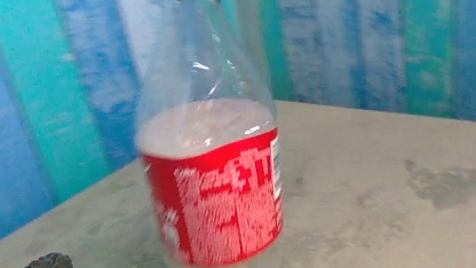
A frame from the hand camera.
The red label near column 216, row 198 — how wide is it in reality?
0.063 m
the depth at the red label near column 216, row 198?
0.209 m
